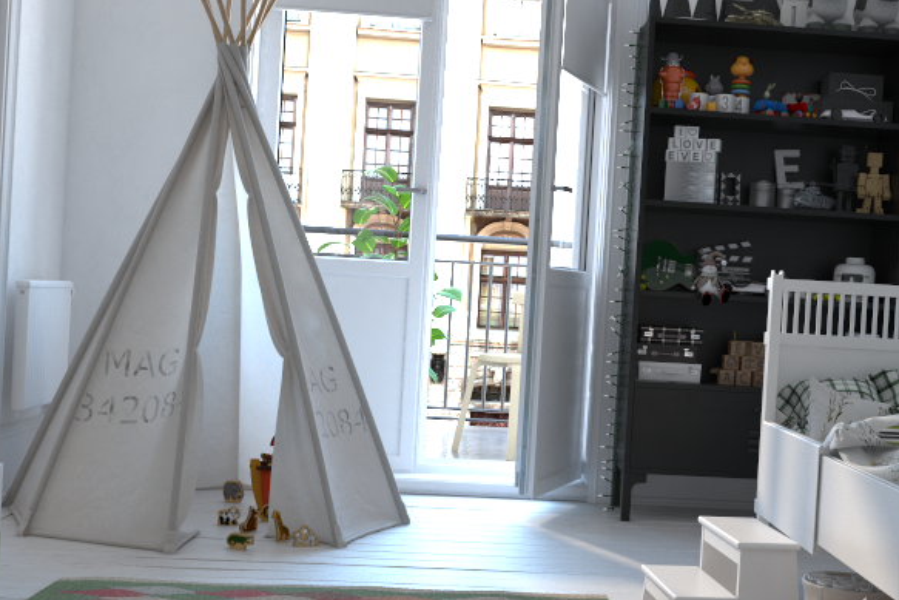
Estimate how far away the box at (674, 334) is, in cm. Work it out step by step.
Endpoints: (639, 334), (702, 337)
Actual size ≈ 21.8 cm
Size in pixels = √((702 - 639)² + (337 - 334)²) = 63 px
Focal length ≈ 1370 px
Distance = focal length · actual size / size in pixels = 1370 · 21.8 / 63 = 474.1 cm
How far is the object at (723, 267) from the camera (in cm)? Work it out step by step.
Endpoints: (692, 285), (753, 285)
Actual size ≈ 21.4 cm
Size in pixels = 753 - 692 = 61 px
Distance = focal length · actual size / size in pixels = 1370 · 21.4 / 61 = 480.6 cm
